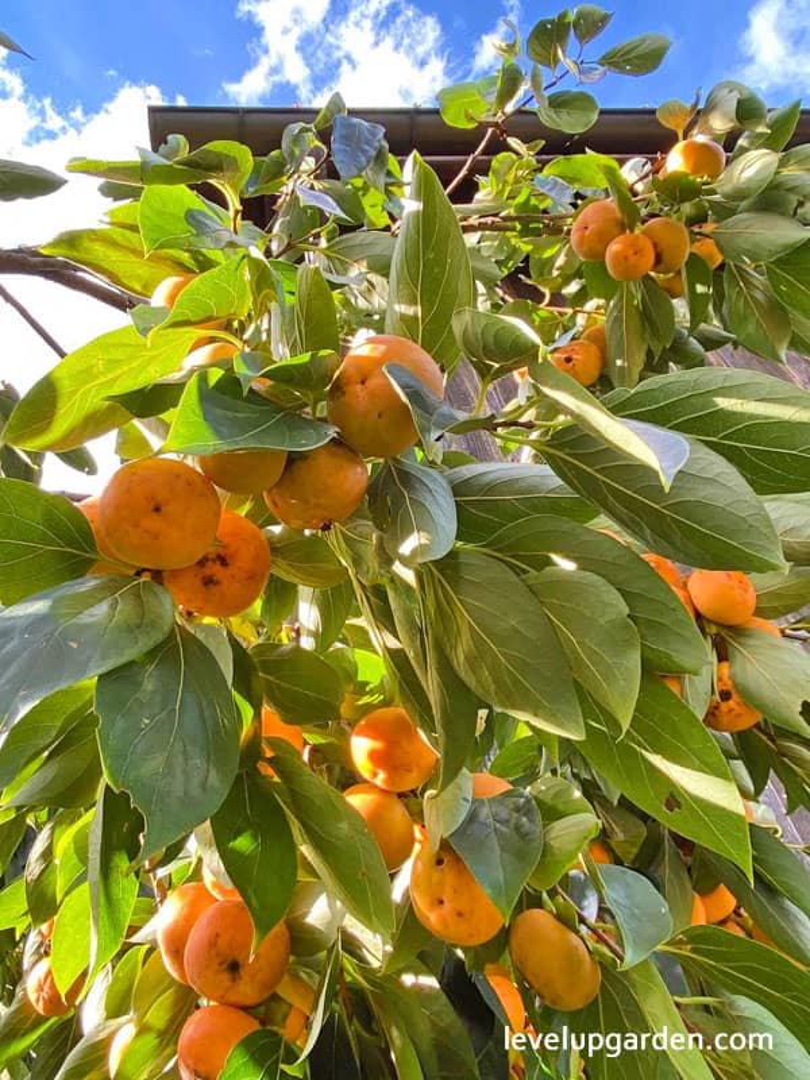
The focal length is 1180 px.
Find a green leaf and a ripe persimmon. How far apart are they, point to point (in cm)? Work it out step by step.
Green leaf: pixel (674, 513), depth ≈ 60.5 cm
Ripe persimmon: pixel (378, 396), depth ≈ 60.5 cm
Gap across the image ≈ 16.4 cm
Depth gap = 60.5 - 60.5 = 0.0 cm
Straight-line distance = sqrt(gap across the image^2 + depth gap^2) = sqrt(16.4^2 + 0.0^2) = 16.4 cm
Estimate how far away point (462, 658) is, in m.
0.64
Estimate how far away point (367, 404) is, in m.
0.60
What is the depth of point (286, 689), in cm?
78.7
